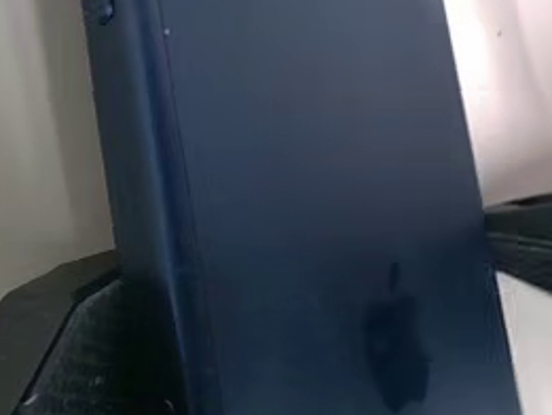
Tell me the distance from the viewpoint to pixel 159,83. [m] approx. 0.088 metres
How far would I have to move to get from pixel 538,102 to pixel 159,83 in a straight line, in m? approx. 0.113 metres
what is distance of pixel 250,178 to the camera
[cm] approx. 9.5 centimetres
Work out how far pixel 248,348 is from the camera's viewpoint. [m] approx. 0.090 metres
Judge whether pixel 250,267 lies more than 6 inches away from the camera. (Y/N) N
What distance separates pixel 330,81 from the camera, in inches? approx. 4.4 inches
